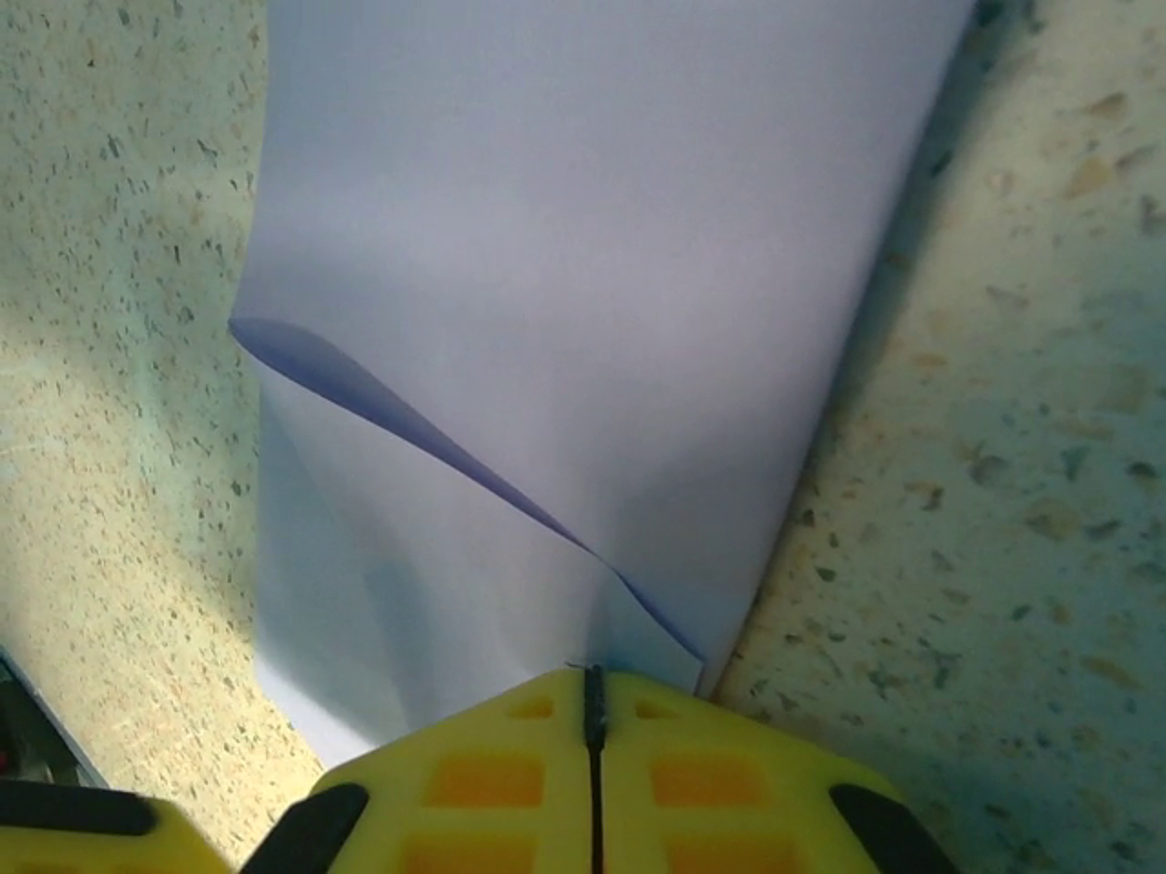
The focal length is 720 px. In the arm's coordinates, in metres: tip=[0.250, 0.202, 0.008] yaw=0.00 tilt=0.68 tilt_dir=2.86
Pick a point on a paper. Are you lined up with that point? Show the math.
Paper: at (565, 237)
Spot straight below the gripper: (605, 701)
Offset right in the image ~ -0.004 m
Offset up in the image ~ 0.059 m
Image right, in the arm's axes = (cos(yaw), sin(yaw)) = (cos(0.00), sin(0.00)) = (1.000, 0.000)
Image up, in the arm's axes = (-sin(yaw), cos(yaw)) = (0.000, 1.000)
Move = offset right * image right + offset up * image up = -0.004 * (1.000, 0.000) + 0.059 * (0.000, 1.000) = (-0.004, 0.059) m
New position = tip + move = (0.250, 0.202) + (-0.004, 0.059) = (0.246, 0.261) m
Distance to move = sqrt((-0.004)**2 + 0.059**2) = 0.059 m
Lined up (within 0.02 m)? 0.059 >= 0.02, so no
